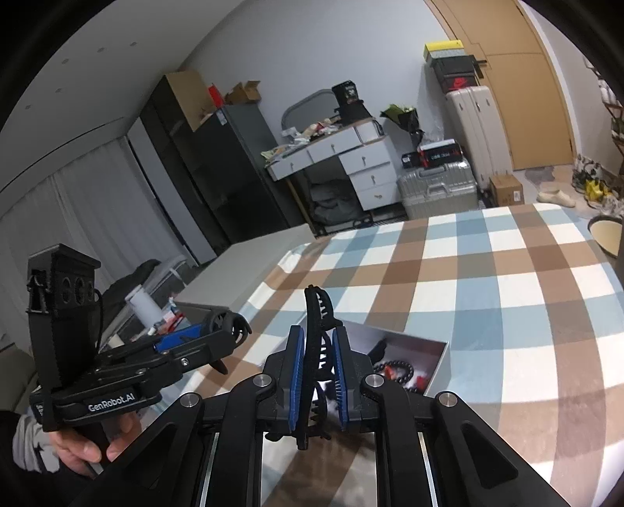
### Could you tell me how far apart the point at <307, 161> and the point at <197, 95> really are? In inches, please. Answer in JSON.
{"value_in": 65.2}

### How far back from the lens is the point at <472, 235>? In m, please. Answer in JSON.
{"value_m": 0.378}

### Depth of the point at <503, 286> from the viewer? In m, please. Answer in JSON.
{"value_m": 0.256}

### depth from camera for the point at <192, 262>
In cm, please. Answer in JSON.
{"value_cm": 304.6}

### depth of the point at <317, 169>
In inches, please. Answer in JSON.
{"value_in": 83.6}

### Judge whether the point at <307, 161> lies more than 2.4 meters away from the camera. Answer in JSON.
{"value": false}

